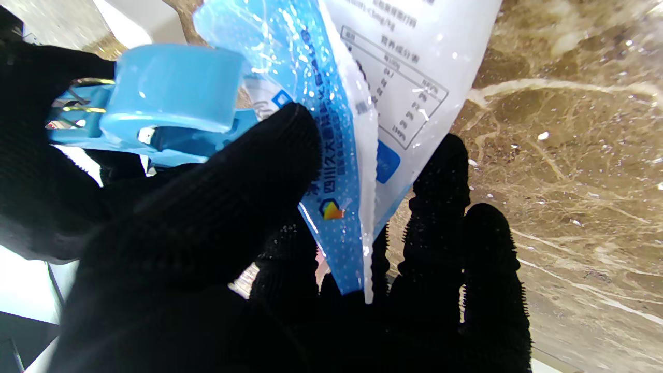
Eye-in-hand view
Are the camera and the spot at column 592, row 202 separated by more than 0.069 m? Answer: Yes
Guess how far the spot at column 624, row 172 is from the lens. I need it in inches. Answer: 4.7 in
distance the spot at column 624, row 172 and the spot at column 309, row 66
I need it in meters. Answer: 0.140 m
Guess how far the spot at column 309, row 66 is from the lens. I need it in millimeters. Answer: 90 mm
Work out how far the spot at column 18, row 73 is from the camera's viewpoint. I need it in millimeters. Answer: 118 mm
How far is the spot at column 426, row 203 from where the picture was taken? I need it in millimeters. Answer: 118 mm
